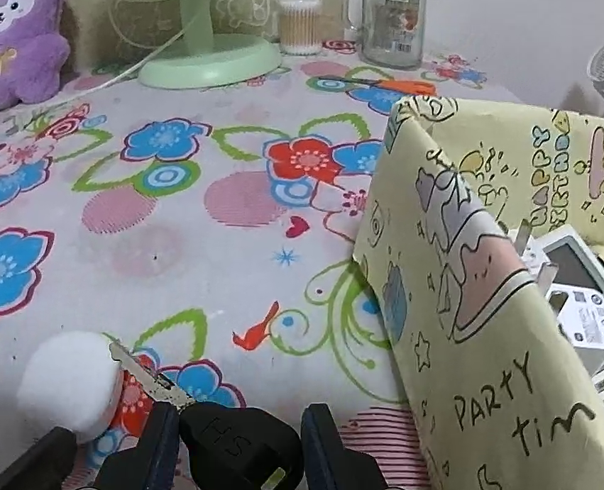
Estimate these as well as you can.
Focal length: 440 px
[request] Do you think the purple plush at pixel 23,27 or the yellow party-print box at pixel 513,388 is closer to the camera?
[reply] The yellow party-print box.
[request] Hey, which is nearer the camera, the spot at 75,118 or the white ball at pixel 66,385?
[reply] The white ball at pixel 66,385.
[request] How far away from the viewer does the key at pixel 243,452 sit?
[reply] About 10.5 centimeters.
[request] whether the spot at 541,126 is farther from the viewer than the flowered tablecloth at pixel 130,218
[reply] No.
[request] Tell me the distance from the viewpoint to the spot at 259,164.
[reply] About 31.2 centimeters.
